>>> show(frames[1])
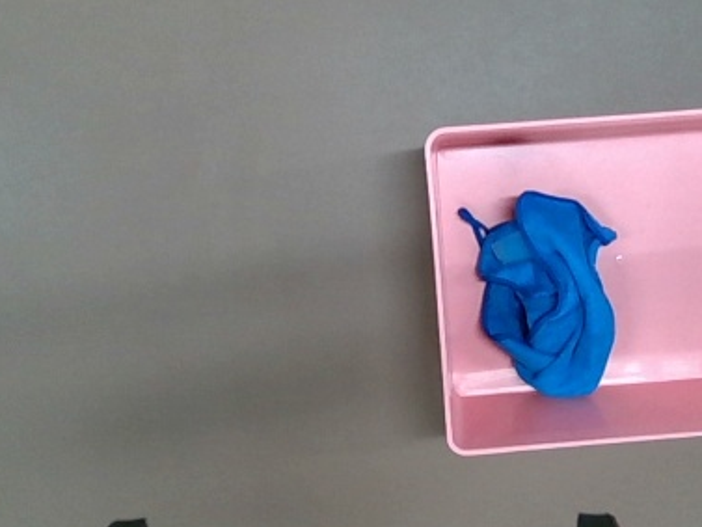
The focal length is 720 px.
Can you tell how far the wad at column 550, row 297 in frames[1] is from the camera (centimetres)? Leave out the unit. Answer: 57.4
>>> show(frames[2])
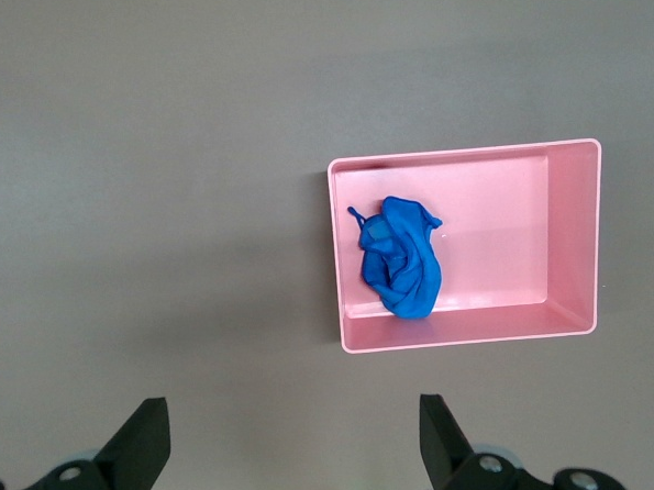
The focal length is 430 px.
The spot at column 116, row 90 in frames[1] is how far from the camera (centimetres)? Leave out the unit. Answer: 61.7
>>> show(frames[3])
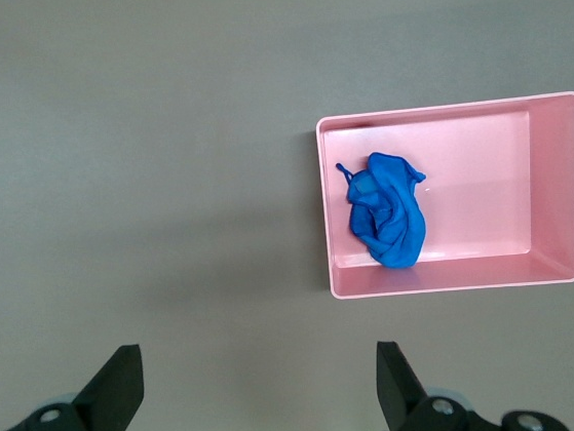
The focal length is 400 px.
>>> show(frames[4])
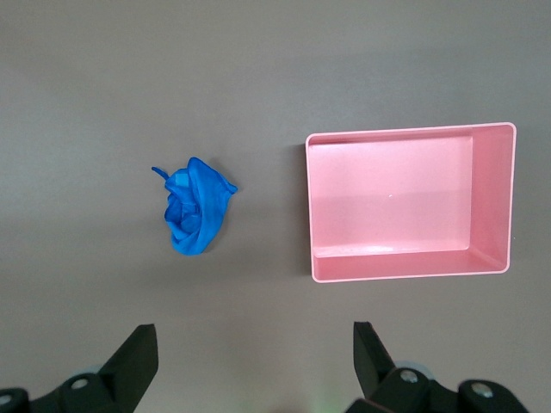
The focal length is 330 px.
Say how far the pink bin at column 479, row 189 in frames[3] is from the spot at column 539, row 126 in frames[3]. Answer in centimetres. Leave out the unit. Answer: 11.6
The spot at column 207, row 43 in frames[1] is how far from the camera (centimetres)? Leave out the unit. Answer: 60.5
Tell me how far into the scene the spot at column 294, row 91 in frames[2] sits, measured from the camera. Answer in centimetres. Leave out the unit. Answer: 58.1
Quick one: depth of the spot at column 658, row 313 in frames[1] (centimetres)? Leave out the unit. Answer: 60.2
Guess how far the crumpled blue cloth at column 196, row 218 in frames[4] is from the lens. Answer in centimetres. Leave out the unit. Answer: 61.6
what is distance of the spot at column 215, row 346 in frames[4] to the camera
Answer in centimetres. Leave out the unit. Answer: 68.5
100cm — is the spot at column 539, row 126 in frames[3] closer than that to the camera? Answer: Yes.
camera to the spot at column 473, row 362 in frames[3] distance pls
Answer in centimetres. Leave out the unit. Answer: 64.7
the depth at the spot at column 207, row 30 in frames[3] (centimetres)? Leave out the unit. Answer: 58.5
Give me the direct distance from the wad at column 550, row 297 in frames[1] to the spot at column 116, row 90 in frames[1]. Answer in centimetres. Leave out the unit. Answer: 39.7
